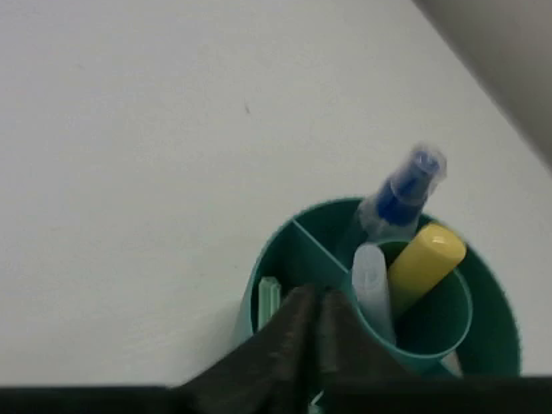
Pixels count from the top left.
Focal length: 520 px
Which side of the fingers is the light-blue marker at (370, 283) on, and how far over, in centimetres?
2.0 cm right to line up with the light-blue marker at (370, 283).
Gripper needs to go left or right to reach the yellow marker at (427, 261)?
I'm going with right.
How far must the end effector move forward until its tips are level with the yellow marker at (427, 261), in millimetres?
64 mm more.
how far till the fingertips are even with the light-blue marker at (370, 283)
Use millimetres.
Estimated 50 mm.
